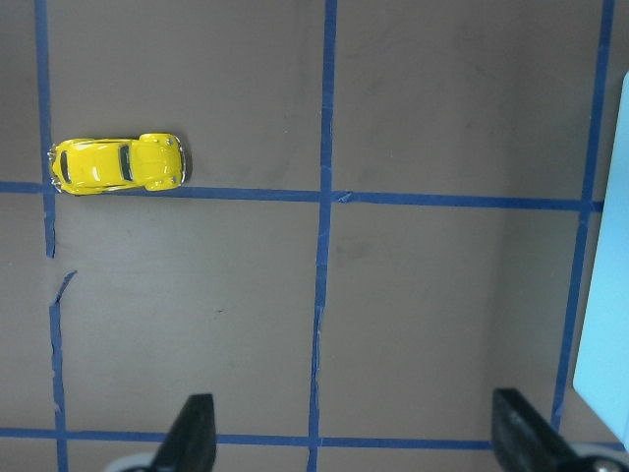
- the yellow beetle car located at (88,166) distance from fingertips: 0.305 m.
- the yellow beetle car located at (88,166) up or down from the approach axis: Up.
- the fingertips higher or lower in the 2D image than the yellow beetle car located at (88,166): Lower.
